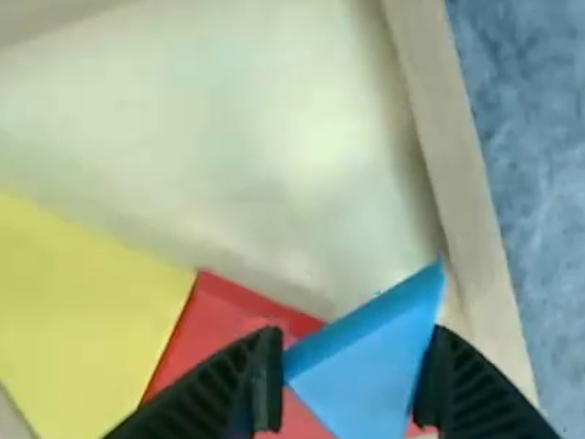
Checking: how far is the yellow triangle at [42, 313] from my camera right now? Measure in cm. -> The yellow triangle at [42, 313] sits about 13.3cm away.
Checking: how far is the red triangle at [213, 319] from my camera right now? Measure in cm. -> The red triangle at [213, 319] sits about 12.9cm away.
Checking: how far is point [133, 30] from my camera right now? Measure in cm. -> Point [133, 30] sits about 11.4cm away.
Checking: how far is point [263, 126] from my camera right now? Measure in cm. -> Point [263, 126] sits about 12.0cm away.
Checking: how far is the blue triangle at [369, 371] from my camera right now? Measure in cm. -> The blue triangle at [369, 371] sits about 10.9cm away.
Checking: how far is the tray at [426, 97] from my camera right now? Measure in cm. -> The tray at [426, 97] sits about 10.9cm away.
